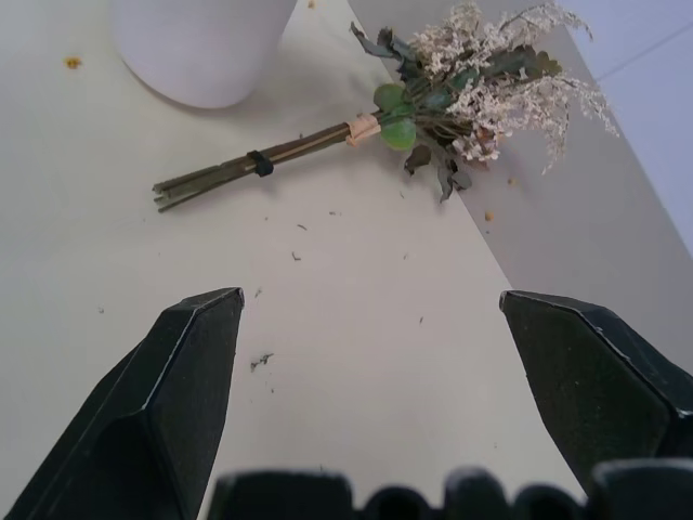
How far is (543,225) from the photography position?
16.43 inches

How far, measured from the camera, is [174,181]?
0.710ft

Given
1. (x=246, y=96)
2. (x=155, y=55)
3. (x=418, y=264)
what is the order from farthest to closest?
(x=418, y=264) → (x=246, y=96) → (x=155, y=55)

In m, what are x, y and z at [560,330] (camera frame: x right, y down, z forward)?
(0.041, 0.014, 0.080)

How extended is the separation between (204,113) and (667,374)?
0.792 feet

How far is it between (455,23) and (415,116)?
74 millimetres

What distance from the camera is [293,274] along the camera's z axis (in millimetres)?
249

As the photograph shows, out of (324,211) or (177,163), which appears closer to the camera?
(177,163)

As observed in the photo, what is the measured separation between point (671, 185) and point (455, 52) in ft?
1.415

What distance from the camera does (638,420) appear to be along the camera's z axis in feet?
0.205

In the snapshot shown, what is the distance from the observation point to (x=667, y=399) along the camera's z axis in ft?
0.193

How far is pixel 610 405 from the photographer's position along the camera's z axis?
0.068 metres

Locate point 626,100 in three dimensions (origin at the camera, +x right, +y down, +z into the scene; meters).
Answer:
(0.358, -0.199, 0.535)

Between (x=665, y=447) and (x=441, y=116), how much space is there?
0.901 feet

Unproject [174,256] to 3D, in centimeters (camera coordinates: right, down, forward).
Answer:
(-8.2, -0.1, 21.0)

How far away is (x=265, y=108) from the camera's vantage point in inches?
10.67

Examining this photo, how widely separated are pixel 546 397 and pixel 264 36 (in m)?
0.200

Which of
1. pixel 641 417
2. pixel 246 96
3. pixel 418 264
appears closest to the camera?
pixel 641 417

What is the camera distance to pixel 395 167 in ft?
1.072

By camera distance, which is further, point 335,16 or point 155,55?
point 335,16

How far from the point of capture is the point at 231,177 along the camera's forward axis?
0.237m

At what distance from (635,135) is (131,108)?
59.0cm

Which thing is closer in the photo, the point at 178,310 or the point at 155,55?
the point at 178,310
